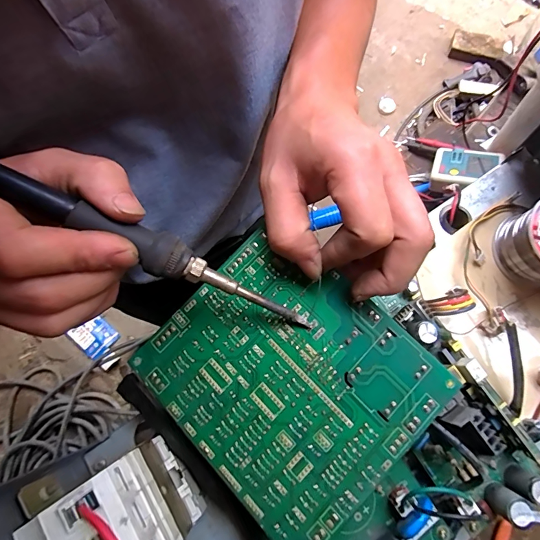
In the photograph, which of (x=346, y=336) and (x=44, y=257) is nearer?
(x=44, y=257)

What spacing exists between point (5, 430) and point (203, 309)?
3.400ft

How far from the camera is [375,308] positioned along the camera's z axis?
0.213 metres

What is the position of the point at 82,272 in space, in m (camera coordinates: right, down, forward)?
(-0.082, -0.001, 0.185)

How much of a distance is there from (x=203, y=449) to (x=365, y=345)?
0.340 ft

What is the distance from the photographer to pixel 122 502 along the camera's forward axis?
0.205 meters

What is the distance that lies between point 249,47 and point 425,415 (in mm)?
225

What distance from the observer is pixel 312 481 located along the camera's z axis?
0.211 metres

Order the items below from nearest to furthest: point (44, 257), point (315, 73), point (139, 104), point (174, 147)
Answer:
1. point (44, 257)
2. point (315, 73)
3. point (139, 104)
4. point (174, 147)

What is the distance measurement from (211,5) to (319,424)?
22.7 cm

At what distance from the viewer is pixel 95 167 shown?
186mm

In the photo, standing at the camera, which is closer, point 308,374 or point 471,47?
point 308,374

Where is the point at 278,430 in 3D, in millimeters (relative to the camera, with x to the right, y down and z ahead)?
(7, 84, 219)

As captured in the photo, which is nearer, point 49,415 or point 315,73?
point 315,73

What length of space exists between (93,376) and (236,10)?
1087 millimetres

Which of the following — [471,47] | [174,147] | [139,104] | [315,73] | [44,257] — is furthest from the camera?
[471,47]

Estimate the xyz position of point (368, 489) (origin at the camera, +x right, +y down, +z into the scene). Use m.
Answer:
(0.051, 0.108, 0.204)

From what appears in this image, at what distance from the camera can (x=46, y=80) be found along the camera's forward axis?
210 mm

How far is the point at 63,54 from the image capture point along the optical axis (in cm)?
19.7

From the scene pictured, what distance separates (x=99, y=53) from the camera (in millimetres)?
206

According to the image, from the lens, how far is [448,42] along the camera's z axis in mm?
1261

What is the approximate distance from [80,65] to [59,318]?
0.132m

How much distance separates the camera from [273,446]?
218 mm
